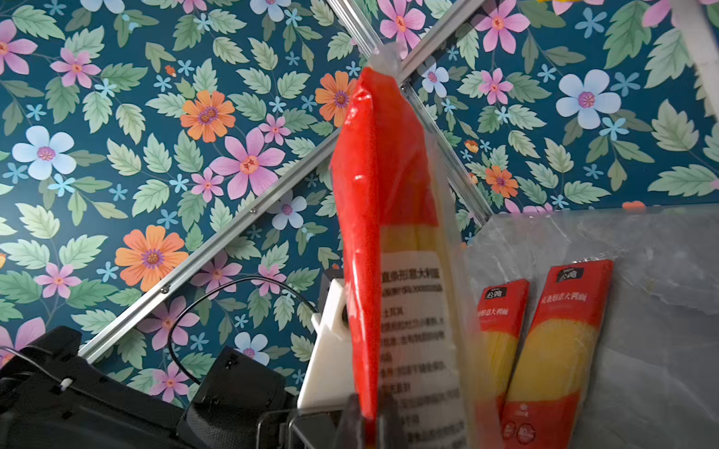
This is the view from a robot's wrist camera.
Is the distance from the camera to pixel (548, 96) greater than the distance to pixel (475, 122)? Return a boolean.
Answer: False
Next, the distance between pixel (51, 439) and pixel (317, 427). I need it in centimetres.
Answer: 22.9
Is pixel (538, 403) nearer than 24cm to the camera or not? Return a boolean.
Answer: False
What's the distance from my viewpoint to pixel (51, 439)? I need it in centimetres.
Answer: 23.7
